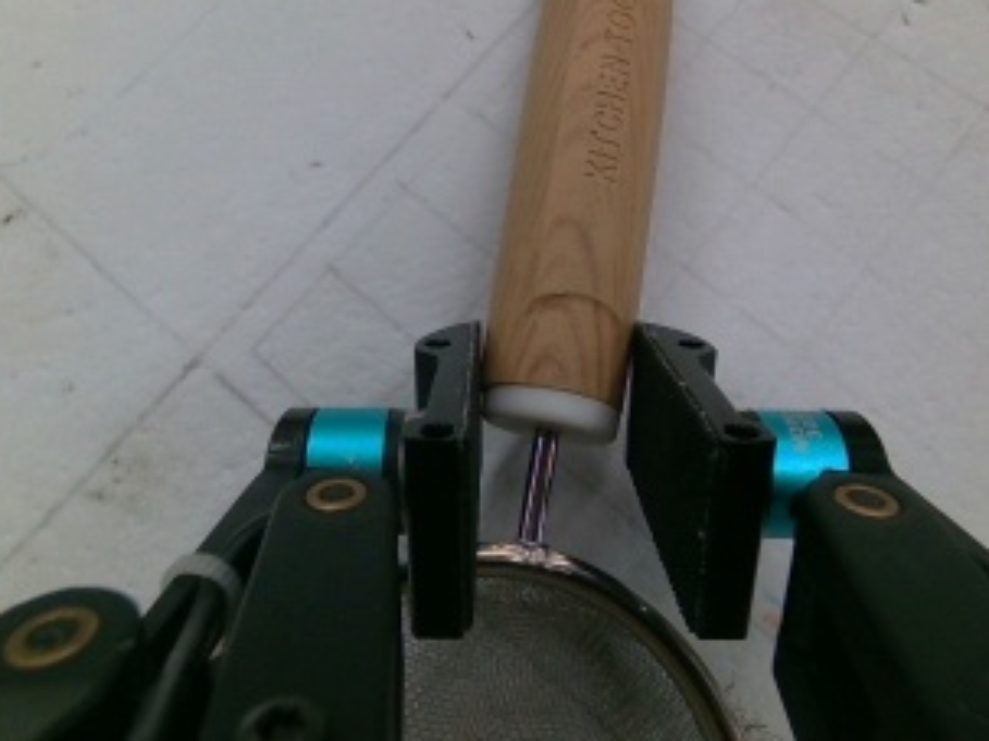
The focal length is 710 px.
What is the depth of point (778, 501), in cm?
7.1
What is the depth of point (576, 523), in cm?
10.8
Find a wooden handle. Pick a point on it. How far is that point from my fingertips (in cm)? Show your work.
Where the fingertips would meet: at (550, 396), depth ≈ 11.4 cm
Wooden handle: at (569, 275), depth ≈ 8.9 cm
Forward = object depth - fingertip depth = 8.9 - 11.4 = -2.5 cm
Right of the fingertips ≈ 0.0 cm
Down from the fingertips ≈ -1.7 cm
Distance = √(forward² + right² + down²) = √((-2.5)² + 0.0² + (-1.7)²) = 3.0 cm
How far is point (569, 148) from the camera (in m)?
0.094
